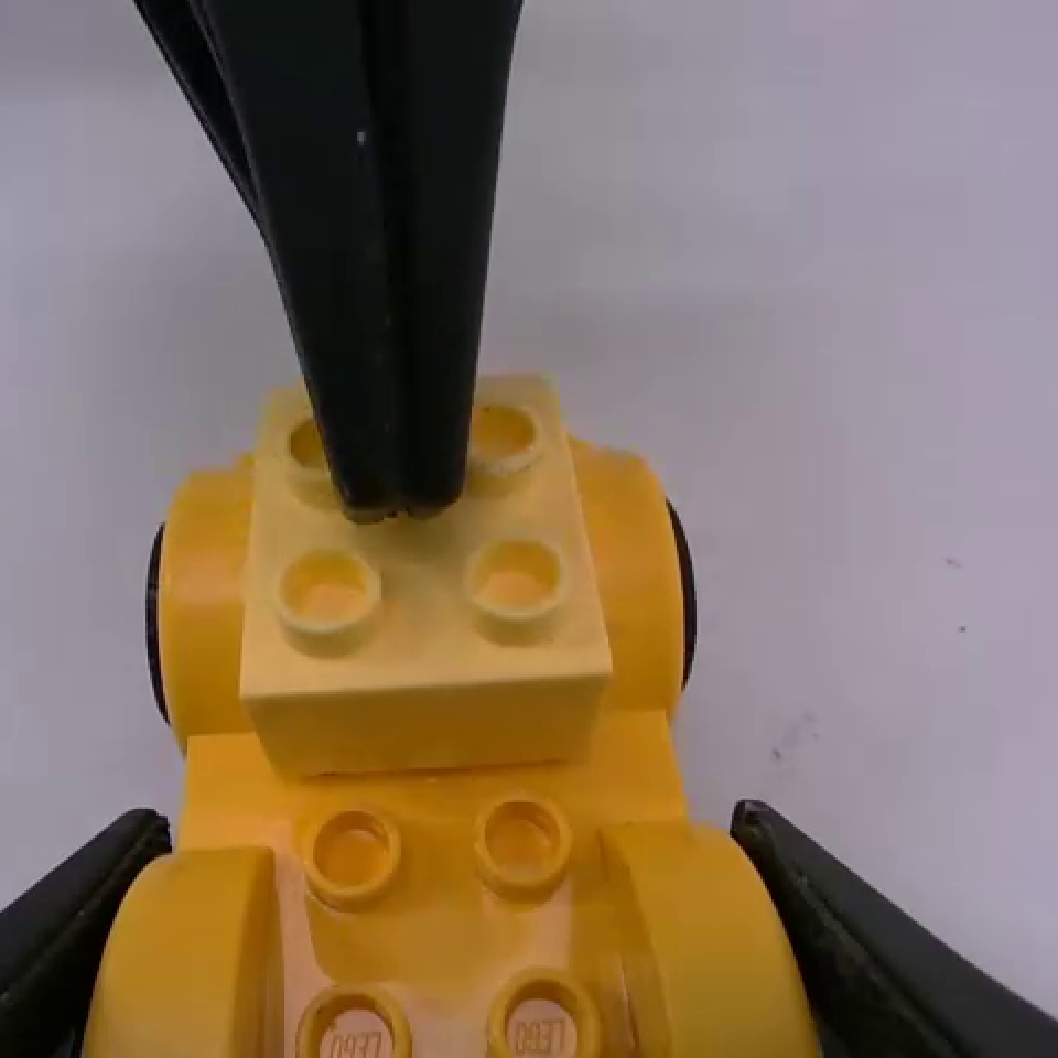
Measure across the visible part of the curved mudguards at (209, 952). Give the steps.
True span ~ 1.4 cm
Edges: (104, 952), (276, 952)
Span in the image = 276 - 104 = 172 px
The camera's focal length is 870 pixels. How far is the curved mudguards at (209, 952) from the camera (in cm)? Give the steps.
Depth = focal length * true span / span in the image = 870 * 1.4 / 172 = 7.1 cm
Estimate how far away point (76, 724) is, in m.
0.115
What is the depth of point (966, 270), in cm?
17.2
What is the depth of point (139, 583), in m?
0.128
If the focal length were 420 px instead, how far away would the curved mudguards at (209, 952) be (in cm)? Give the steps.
Depth = focal length * true span / span in the image = 420 * 1.4 / 172 = 3.4 cm
